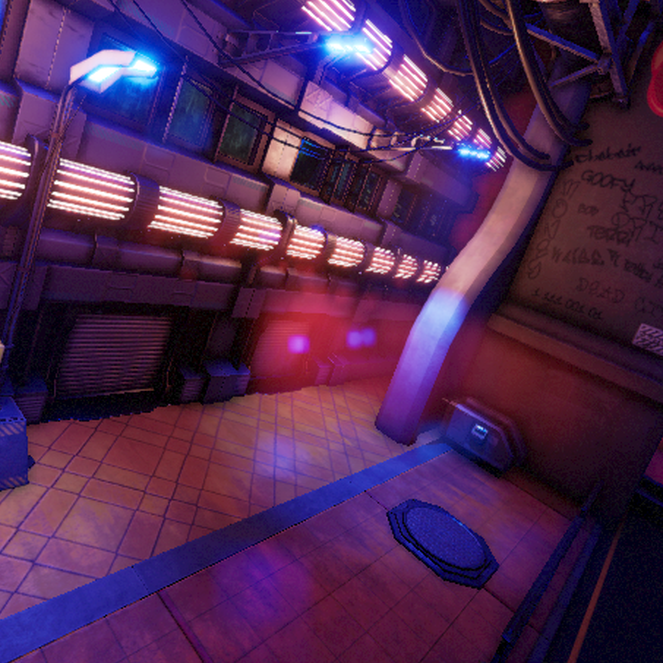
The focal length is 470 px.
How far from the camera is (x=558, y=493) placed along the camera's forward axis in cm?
1401

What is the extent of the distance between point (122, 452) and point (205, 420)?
2283 mm

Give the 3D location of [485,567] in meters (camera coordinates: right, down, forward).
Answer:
(2.81, 4.29, 9.38)

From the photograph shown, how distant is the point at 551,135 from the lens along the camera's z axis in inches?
506

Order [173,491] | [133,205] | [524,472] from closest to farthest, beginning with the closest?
[133,205] → [173,491] → [524,472]

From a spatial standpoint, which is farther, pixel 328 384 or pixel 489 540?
pixel 328 384

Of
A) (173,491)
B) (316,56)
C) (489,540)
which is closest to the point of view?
(173,491)

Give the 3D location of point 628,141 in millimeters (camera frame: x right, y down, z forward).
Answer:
(8446, -5475, 13252)

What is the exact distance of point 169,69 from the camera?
7.72m

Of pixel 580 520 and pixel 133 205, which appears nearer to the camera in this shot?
pixel 133 205

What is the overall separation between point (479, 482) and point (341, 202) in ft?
27.1

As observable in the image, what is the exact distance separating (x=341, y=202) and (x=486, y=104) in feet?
16.3

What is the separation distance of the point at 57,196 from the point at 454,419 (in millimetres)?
11570

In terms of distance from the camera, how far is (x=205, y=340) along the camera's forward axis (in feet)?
35.5

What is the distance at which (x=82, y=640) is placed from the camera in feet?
17.9

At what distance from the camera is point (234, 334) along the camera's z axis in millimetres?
11808

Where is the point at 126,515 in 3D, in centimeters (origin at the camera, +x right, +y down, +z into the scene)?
(-311, 274, 729)

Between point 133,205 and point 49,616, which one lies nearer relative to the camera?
point 49,616

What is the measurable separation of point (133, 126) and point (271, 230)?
3.36 meters

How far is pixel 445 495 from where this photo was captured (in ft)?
37.9

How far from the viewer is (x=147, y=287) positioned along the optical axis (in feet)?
28.9

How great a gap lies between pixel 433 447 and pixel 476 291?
4556 mm

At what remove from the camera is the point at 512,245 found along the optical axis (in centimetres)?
1319
